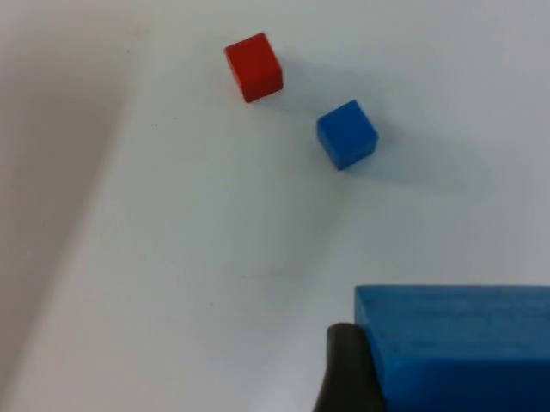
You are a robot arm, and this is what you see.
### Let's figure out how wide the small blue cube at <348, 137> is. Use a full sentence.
The physical width of the small blue cube at <348, 137> comes out to 3.4 centimeters.

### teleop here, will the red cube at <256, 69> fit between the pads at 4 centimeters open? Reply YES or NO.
YES.

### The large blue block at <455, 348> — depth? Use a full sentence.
Looking through the camera, the large blue block at <455, 348> is about 9.8 centimeters away.

